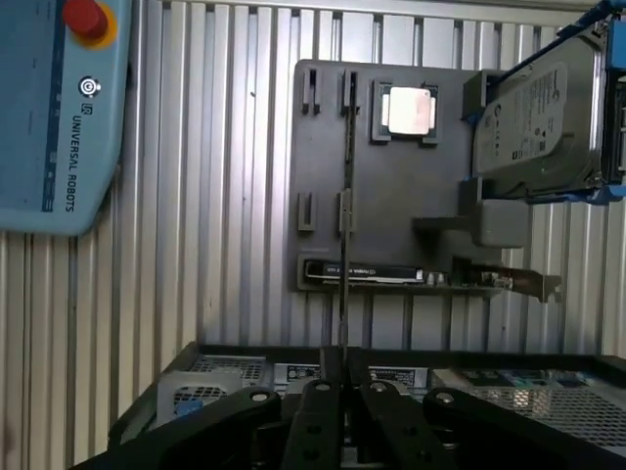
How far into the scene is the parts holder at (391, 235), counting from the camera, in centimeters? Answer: Approximately 36.5 cm.
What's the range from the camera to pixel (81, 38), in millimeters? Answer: Approximately 311 mm.
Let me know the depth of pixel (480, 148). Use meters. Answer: Approximately 0.347 m.
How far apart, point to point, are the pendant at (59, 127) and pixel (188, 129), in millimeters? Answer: Approximately 104 mm.
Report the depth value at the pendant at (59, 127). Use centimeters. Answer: Approximately 31.5 cm.
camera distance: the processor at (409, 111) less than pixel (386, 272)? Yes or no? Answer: No.
